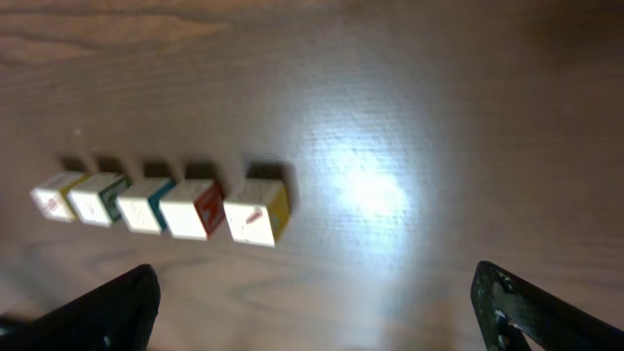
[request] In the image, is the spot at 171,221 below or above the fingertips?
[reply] Above.
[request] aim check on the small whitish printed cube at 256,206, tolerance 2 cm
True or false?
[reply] False.
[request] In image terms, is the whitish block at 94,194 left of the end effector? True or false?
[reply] True.
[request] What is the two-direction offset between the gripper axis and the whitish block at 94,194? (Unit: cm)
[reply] 16.2 cm to the left, 4.0 cm down.
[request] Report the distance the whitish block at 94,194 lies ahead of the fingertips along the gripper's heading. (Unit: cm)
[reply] 13.4 cm.
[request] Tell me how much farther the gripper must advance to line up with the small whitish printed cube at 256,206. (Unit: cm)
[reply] 9.2 cm.
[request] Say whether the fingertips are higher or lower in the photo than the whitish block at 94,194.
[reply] Lower.
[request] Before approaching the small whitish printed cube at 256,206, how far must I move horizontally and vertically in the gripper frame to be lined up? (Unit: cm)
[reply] 3.2 cm to the left, 2.5 cm down.
